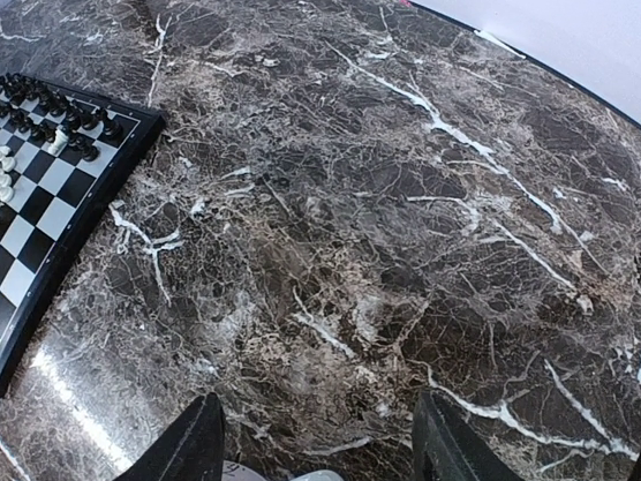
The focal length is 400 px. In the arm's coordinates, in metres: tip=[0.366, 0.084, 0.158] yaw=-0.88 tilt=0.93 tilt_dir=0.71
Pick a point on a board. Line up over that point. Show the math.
Board: pixel (19, 249)
Going straight down, the gripper lands at: (327, 411)
Offset right in the image ≈ -0.259 m
Offset up in the image ≈ 0.105 m
Image right, in the arm's axes = (cos(yaw), sin(yaw)) = (cos(-0.88), sin(-0.88)) = (0.637, -0.771)
Image up, in the arm's axes = (-sin(yaw), cos(yaw)) = (0.771, 0.637)
Move = offset right · image right + offset up · image up = -0.259 · (0.637, -0.771) + 0.105 · (0.771, 0.637) = (-0.084, 0.267) m
New position = tip + move = (0.366, 0.084) + (-0.084, 0.267) = (0.282, 0.351) m
Length of the move = √((-0.084)² + 0.267²) = 0.280 m
Lined up to begin with (within 0.02 m)? 0.280 ≥ 0.02, so no
